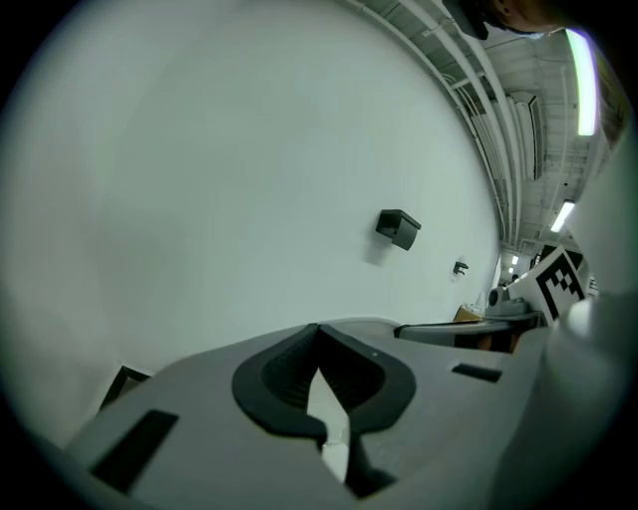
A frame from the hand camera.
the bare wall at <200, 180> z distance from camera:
34.7 centimeters
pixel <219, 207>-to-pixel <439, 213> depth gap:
42.7 centimeters
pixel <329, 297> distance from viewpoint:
60.3 centimeters
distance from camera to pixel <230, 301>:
45.4 centimeters
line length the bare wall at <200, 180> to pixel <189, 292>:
35.1 centimeters
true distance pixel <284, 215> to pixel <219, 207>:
19.9 centimeters
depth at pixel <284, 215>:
46.7 centimeters
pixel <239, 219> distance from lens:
41.7 centimeters
